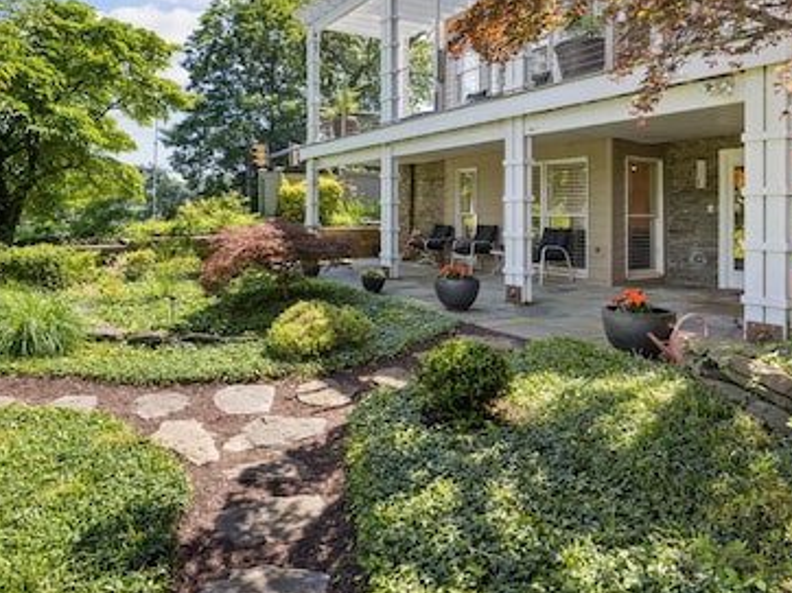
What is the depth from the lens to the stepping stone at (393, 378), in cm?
498.8
